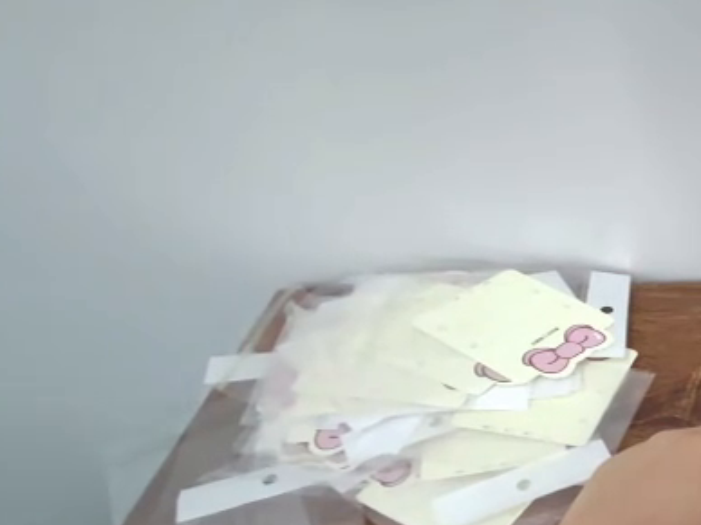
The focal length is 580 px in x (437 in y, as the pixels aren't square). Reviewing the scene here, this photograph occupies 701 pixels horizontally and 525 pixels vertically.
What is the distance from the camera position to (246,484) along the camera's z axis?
395 millimetres

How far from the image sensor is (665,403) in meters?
0.294

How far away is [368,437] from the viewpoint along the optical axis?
34.9cm

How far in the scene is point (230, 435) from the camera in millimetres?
413

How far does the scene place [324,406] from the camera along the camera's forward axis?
36.7 cm

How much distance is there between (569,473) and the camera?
0.932 ft

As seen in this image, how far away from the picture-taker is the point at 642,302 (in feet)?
1.174

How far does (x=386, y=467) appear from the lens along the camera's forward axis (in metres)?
0.362
